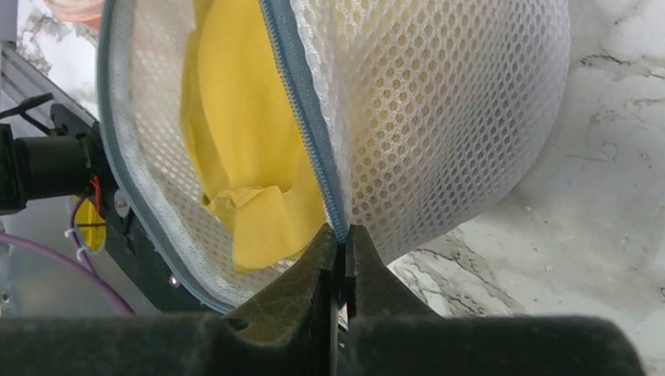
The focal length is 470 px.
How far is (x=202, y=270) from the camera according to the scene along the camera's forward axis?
19.7 centimetres

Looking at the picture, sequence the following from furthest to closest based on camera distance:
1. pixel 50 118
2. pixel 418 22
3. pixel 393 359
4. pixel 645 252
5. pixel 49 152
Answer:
pixel 50 118
pixel 49 152
pixel 645 252
pixel 418 22
pixel 393 359

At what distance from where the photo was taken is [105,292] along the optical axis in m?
0.53

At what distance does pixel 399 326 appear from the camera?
0.111ft

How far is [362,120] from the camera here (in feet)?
0.44

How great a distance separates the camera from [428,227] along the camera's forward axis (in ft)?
0.55

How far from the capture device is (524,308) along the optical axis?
0.724ft

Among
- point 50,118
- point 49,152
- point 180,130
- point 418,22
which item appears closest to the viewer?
point 418,22

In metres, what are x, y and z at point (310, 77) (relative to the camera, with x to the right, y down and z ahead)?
(-0.005, -0.028, 0.119)

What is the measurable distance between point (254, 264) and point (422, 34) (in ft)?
0.32

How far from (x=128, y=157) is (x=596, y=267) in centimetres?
20.9

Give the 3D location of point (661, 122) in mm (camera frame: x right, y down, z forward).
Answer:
(128, -25, 173)

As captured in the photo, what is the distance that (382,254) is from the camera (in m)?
0.15

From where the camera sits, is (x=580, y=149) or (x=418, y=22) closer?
(x=418, y=22)

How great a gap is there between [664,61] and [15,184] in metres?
0.50

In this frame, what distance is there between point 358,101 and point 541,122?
8.1 cm

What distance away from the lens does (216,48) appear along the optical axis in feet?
0.65

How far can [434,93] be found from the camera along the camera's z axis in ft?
0.46

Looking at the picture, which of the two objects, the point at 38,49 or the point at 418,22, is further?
the point at 38,49

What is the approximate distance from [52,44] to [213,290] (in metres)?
0.50

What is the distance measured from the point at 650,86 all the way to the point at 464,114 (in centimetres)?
8.7

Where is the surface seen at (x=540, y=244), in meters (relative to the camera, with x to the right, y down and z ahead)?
(0.096, 0.026, 0.212)

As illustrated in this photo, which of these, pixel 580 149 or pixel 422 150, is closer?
pixel 422 150
